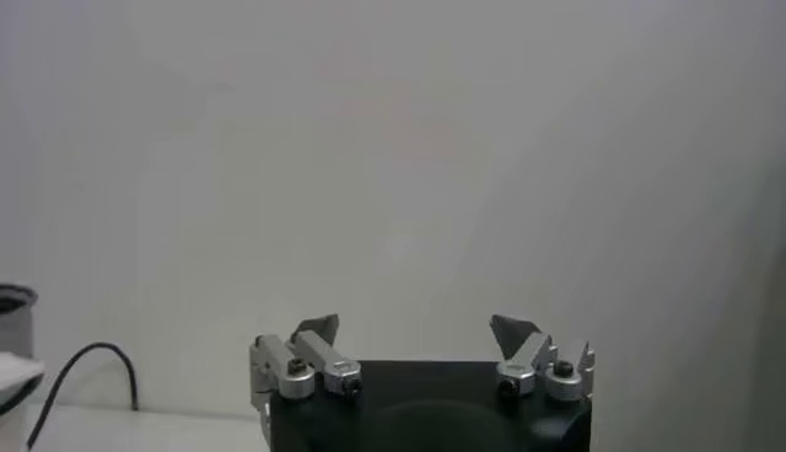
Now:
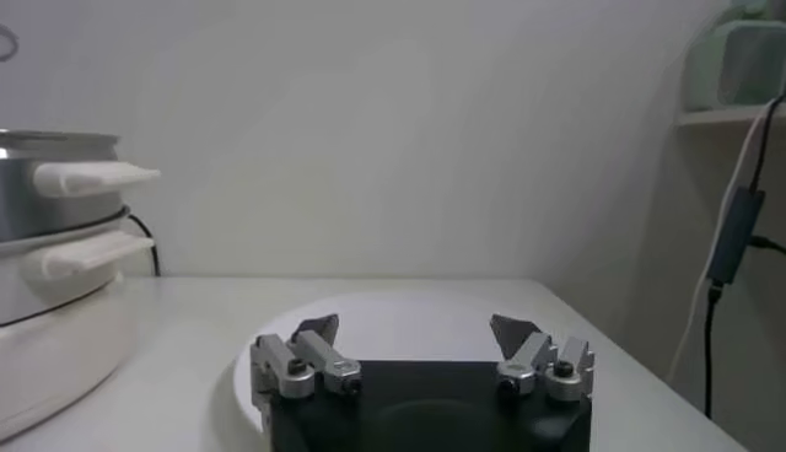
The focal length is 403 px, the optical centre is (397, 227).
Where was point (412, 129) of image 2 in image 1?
[422, 257]
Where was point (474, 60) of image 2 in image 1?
[500, 176]
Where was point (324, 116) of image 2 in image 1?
[320, 240]
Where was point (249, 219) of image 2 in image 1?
[233, 354]
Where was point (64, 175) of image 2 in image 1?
out of view
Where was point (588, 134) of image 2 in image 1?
[658, 265]
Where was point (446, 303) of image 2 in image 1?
out of view
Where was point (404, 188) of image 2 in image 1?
[413, 327]
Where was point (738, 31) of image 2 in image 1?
out of view
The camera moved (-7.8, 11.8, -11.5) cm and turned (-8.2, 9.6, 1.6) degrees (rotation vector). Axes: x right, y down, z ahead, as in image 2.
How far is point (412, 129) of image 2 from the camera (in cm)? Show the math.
In image 1: (422, 257)
Lens distortion: small
Corrected for the turn = (422, 257) rotated by (8.2, -9.6, -1.6) degrees = (354, 199)
Disparity in y = 199 - 129 = 70 px
Pixels from centre = 199 - 227 = -28 px
Depth = (focal length * move down - pixels from centre * move ahead) / disparity = (403 * 11.8 - (-28) * (-11.5)) / 70 = (4755.4 - 322) / 70 = 4433.4 / 70 = 63.3 cm
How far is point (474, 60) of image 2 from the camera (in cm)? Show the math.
In image 1: (500, 176)
Lens distortion: small
Corrected for the turn = (500, 176) rotated by (8.2, -9.6, -1.6) degrees = (430, 116)
Disparity in y = 116 - 60 = 56 px
Pixels from centre = 116 - 227 = -111 px
Depth = (focal length * move down - pixels from centre * move ahead) / disparity = (403 * 11.8 - (-111) * (-11.5)) / 56 = (4755.4 - 1276.5) / 56 = 3478.9 / 56 = 62.1 cm
